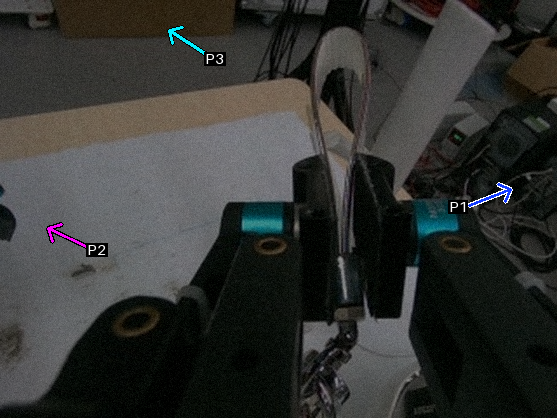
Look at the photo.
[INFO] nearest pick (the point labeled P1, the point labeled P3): the point labeled P1
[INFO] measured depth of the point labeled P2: 0.3 m
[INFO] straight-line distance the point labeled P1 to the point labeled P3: 1.6 m
